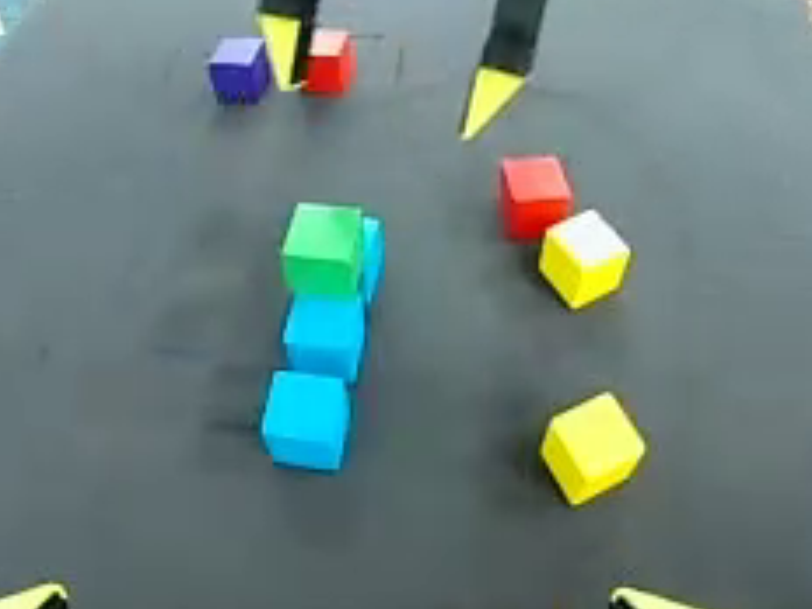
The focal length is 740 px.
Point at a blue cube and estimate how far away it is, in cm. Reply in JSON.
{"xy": [306, 418], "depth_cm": 30.4}
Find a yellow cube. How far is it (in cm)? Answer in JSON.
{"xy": [593, 446], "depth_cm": 28.0}
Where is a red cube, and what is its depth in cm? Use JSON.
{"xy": [537, 201], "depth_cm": 35.7}
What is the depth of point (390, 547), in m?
0.297
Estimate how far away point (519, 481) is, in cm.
30.7
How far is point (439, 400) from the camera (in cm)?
33.3
